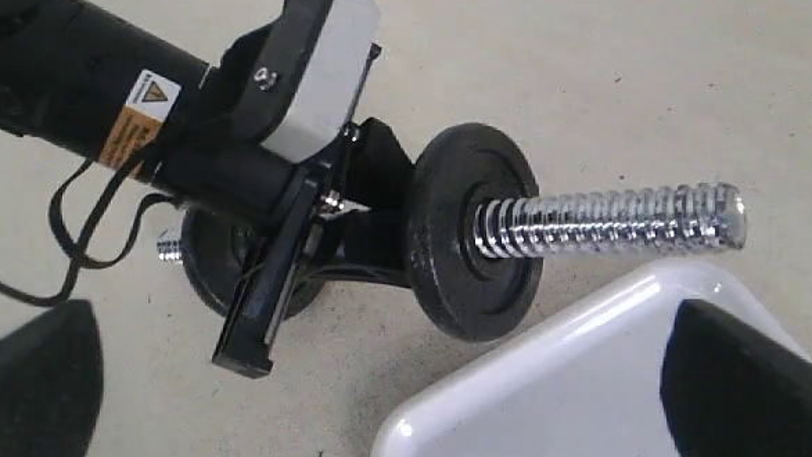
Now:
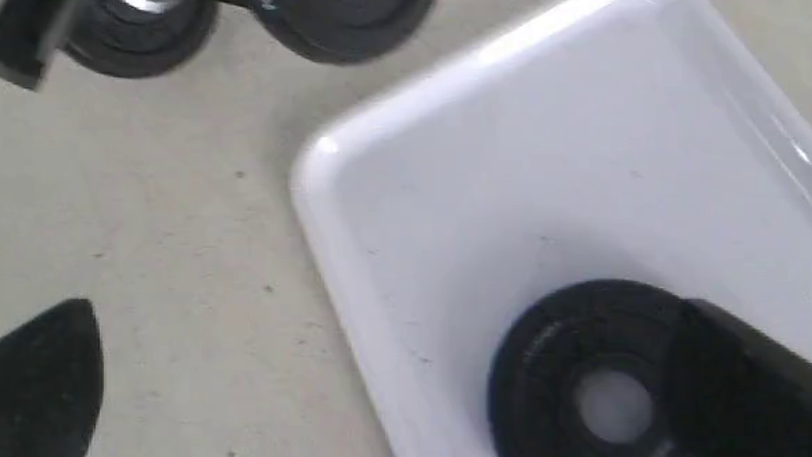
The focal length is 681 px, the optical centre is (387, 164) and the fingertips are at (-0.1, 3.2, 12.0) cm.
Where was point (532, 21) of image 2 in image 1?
[596, 307]
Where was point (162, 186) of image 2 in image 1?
out of view
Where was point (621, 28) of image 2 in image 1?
[674, 315]
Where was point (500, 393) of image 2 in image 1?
out of view
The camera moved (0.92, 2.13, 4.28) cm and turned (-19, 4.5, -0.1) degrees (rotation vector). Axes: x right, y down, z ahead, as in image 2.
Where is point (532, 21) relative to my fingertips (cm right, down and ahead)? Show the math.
In image 1: (596, 307)
Lens distortion: small
Without the rotation = (596, 307) rotated by (19, -4.5, 0.1) degrees = (536, 78)
Shift in y = 78 − 21 = 57 px
Pixels from centre = 78 − 164 = -86 px
Depth = (focal length × move down − pixels from centre × move ahead) / shift = (681 × 2.13 − (-86) × 4.28) / 57 = (1450.53 − (-368.08)) / 57 = 1818.61 / 57 = 31.9 cm
Right of the camera = (x − centre x) × depth / focal length = (532 − 387) × 31.9 / 681 = 6.8 cm
Down from the camera = (y − centre y) × depth / focal length = (21 − 164) × 31.9 / 681 = -6.7 cm
Offset = (right, down, depth) − fingertips = (6.8, -6.7, 31.9) − (-0.1, 3.2, 12.0) = (6.9, -9.9, 19.9) cm
Between the fingers? no
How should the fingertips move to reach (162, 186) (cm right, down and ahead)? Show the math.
In image 1: out of view, so can't triangulate
Depth ≈ 35.5 cm
Right of the camera = (x − centre x) × depth / focal length = (162 − 387) × 35.5 / 681 = -11.7 cm
Down from the camera = (y − centre y) × depth / focal length = (186 − 164) × 35.5 / 681 = 1.1 cm
Offset = (right, down, depth) − fingertips = (-11.7, 1.1, 35.5) − (-0.1, 3.2, 12.0) = (-11.6, -2.1, 23.5) cm
Between the fingers? no
